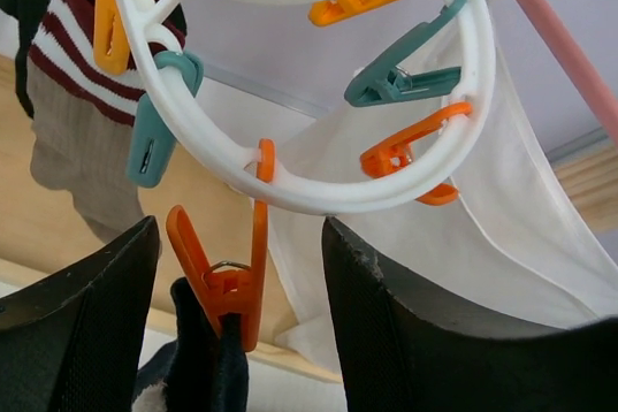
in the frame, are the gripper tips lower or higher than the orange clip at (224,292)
higher

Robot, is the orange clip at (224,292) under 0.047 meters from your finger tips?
yes

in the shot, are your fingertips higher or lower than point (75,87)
lower

